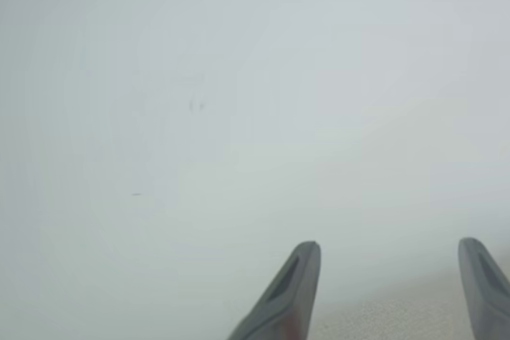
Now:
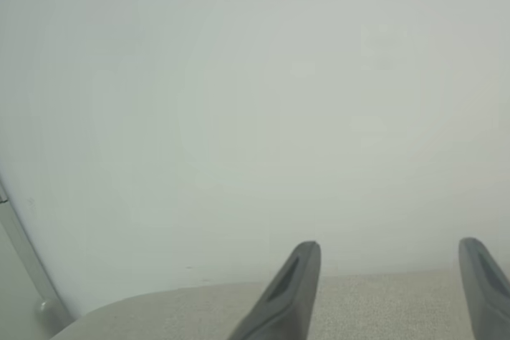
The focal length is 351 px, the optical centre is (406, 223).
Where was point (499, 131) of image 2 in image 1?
[354, 159]
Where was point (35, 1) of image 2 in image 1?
out of view
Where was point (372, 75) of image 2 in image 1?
[193, 118]
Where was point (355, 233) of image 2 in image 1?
[215, 296]
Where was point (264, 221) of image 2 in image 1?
[93, 307]
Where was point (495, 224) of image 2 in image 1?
[370, 252]
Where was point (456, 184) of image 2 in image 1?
[320, 220]
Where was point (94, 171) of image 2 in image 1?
out of view
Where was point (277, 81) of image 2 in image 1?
[68, 139]
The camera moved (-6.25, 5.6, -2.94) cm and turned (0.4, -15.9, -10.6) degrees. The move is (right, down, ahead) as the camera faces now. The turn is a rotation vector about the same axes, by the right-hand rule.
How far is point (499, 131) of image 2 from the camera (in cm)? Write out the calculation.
Same point in image 1: (354, 159)
Lens distortion: small
Without the rotation = (354, 159) rotated by (-0.4, 15.9, 10.6) degrees = (464, 162)
Shift in x = 464 - 499 = -35 px
Pixels from centre = 464 - 406 = 58 px
Depth = (focal length * move right - pixels from centre * move ahead) / shift = (351 * (-6.25) - 58 * (-2.94)) / (-35) = (-2193.75 - (-170.52)) / (-35) = -2023.23 / (-35) = 57.8 cm
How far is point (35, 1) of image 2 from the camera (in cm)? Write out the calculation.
Same point in image 1: out of view, so can't triangulate
Depth by eye ≈ 46.6 cm
